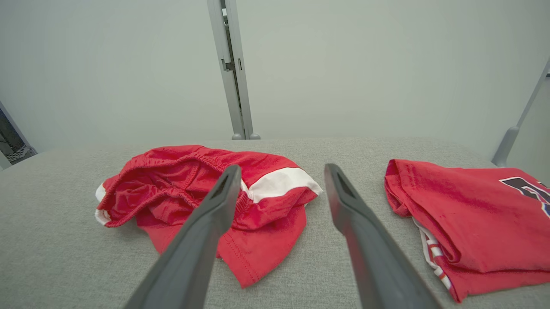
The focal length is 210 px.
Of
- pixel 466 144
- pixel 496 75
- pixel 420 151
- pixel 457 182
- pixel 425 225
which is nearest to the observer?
pixel 425 225

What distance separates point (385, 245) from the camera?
0.065m

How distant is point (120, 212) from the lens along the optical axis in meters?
0.238

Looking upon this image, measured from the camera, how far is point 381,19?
590mm

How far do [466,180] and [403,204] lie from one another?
0.083m

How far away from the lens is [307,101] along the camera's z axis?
728 millimetres

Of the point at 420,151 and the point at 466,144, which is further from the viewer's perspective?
the point at 466,144

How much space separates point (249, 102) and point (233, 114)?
0.257ft

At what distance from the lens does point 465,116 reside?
711 mm

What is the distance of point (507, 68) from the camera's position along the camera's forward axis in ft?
2.040

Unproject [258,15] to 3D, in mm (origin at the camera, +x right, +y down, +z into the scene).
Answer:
(-44, -403, 610)

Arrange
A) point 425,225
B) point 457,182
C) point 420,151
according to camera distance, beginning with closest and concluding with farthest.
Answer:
point 425,225
point 457,182
point 420,151

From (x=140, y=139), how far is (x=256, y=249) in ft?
2.801

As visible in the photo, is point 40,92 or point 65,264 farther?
point 40,92

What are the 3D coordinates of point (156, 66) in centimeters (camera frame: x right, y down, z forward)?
(-39.8, -29.8, 71.5)

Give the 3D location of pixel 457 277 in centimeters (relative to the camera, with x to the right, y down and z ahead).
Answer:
(16.4, 11.0, 18.1)

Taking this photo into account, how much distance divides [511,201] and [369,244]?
0.287m

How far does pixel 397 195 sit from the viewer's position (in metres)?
0.264

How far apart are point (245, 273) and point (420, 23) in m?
0.763

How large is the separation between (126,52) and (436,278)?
0.942 meters

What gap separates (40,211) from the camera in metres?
0.308

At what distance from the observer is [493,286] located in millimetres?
176

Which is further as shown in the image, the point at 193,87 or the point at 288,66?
the point at 193,87
